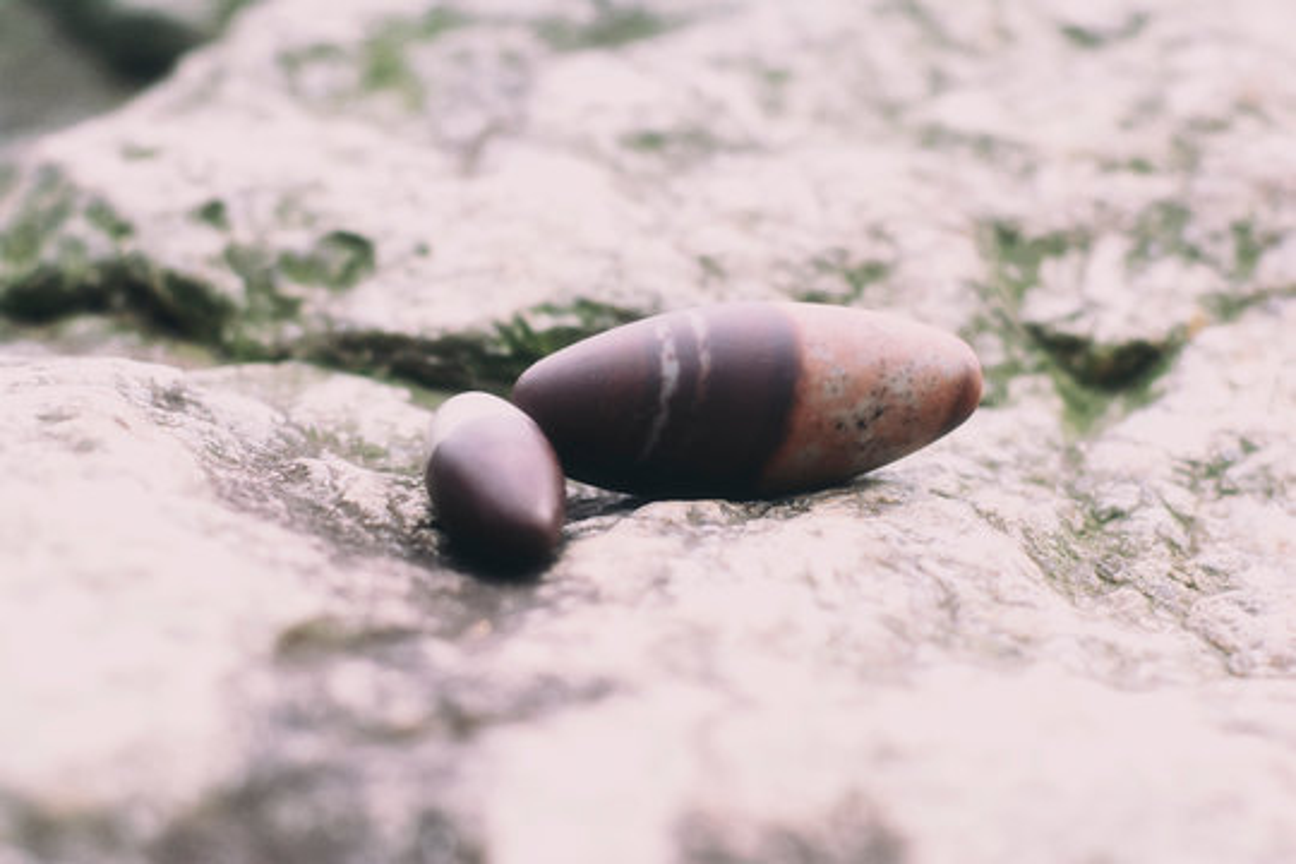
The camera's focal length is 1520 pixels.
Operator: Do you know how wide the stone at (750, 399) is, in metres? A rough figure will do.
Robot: Approximately 0.03 m.
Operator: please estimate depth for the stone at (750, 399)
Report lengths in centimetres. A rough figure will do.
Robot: Approximately 24 cm.
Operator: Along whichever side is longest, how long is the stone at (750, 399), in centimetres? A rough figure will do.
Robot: Approximately 7 cm.
